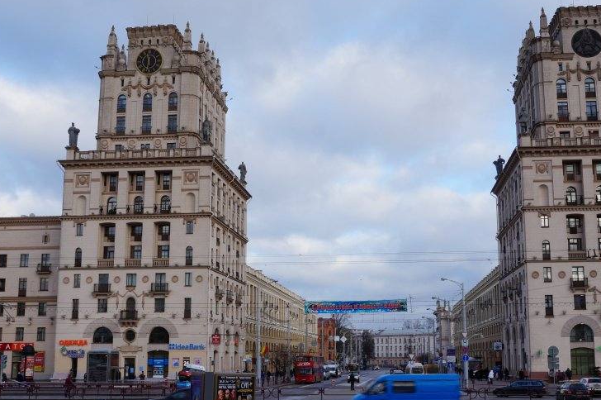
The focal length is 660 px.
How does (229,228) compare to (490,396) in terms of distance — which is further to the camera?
(229,228)

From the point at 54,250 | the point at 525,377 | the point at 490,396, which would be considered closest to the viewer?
the point at 490,396

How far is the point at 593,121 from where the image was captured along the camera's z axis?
6949 cm

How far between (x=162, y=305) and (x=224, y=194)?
15.3 m

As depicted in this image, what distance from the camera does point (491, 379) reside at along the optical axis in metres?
63.1

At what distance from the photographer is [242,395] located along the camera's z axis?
1334 cm

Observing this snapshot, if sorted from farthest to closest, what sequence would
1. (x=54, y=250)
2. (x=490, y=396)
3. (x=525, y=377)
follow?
(x=54, y=250) > (x=525, y=377) > (x=490, y=396)

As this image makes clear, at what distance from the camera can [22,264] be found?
7477 cm

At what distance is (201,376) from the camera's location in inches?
525

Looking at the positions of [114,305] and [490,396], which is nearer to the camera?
[490,396]

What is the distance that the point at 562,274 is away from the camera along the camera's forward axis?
212ft

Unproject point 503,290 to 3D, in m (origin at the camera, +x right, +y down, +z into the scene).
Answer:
(24.65, 10.95, 78.23)

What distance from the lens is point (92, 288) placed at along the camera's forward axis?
68779mm

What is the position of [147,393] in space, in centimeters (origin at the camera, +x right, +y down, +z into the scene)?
(-1124, 1424, 4813)

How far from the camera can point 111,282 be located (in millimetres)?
68544

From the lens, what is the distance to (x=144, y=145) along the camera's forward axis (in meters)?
73.9

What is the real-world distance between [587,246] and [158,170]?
4515 cm

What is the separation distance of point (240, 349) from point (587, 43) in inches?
2063

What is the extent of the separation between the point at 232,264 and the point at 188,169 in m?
13.3

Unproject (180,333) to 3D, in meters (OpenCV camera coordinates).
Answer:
(-12.03, 13.40, 65.92)

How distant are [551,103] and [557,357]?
88.5 ft

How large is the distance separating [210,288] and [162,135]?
18275mm
